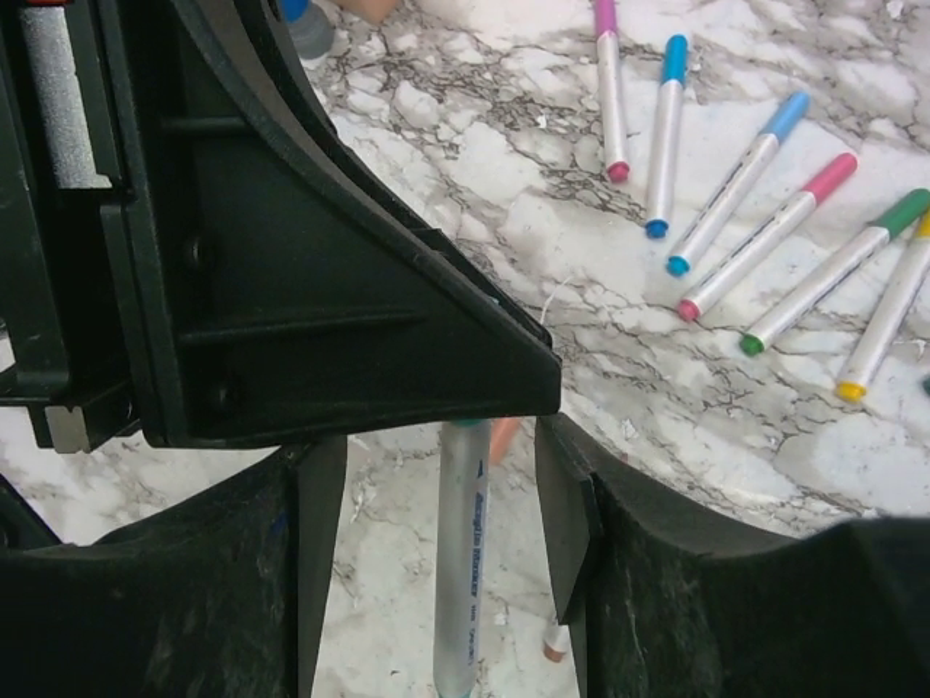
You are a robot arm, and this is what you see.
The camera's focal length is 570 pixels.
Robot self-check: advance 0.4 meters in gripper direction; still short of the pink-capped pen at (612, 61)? No.
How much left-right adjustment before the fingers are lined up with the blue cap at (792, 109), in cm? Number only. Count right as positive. 18.9
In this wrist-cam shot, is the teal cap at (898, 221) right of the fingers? Yes.
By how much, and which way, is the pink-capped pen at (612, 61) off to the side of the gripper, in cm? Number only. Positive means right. 9.8
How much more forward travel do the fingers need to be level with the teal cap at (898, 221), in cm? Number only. 15.3
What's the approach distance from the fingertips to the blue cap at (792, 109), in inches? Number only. 8.6
